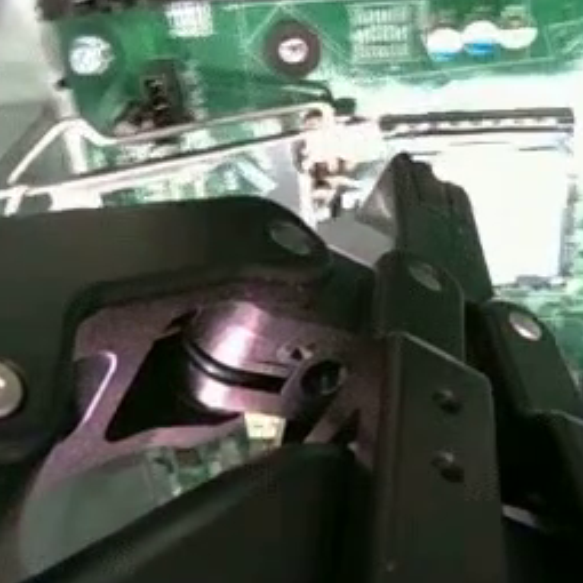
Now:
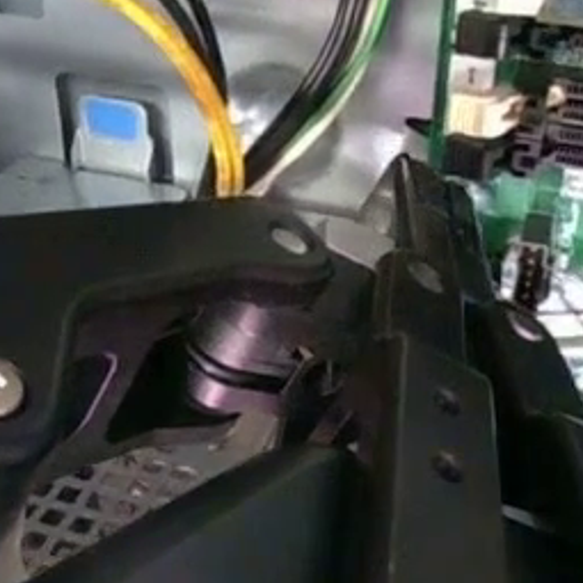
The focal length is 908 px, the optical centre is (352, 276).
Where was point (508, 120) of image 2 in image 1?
out of view
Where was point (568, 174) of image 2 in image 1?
[172, 15]
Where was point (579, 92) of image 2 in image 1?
out of view
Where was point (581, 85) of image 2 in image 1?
out of view
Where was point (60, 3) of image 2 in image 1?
out of view
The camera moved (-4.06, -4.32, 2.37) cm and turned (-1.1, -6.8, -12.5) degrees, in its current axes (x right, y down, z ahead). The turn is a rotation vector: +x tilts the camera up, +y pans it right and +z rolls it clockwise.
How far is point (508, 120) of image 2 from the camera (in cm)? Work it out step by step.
In image 1: out of view, so can't triangulate
Depth by eye ≈ 14.4 cm
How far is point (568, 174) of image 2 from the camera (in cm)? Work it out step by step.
In image 1: (172, 15)
Lens distortion: small
Corrected for the turn = (172, 15) rotated by (1.1, 6.8, 12.5) degrees = (342, -21)
Disparity in x = 342 − 568 = -226 px
Pixels from centre = 342 − 352 = -10 px
Depth = (focal length × move right − pixels from centre × move ahead) / disparity = (908 × (-4.06) − (-10) × 2.37) / (-226) = (-3686.48 − (-23.7)) / (-226) = -3662.78 / (-226) = 16.2 cm
